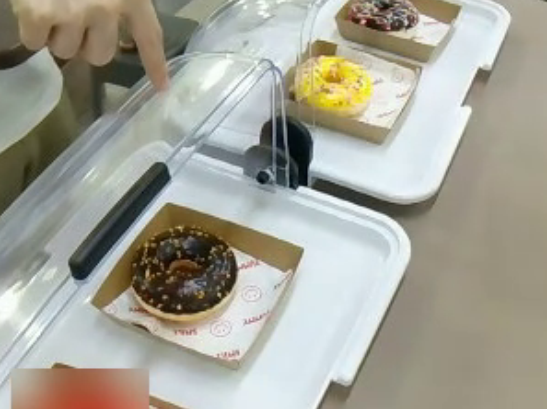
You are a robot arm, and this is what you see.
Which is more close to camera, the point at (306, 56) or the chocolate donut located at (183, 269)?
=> The chocolate donut located at (183, 269)
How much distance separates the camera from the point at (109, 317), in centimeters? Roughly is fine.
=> About 57 centimeters
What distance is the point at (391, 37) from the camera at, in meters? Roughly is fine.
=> About 0.83 meters
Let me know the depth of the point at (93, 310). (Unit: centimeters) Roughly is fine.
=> About 57 centimeters
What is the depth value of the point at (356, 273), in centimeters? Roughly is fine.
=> About 60 centimeters
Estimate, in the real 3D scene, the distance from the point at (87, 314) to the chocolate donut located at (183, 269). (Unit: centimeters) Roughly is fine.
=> About 10 centimeters
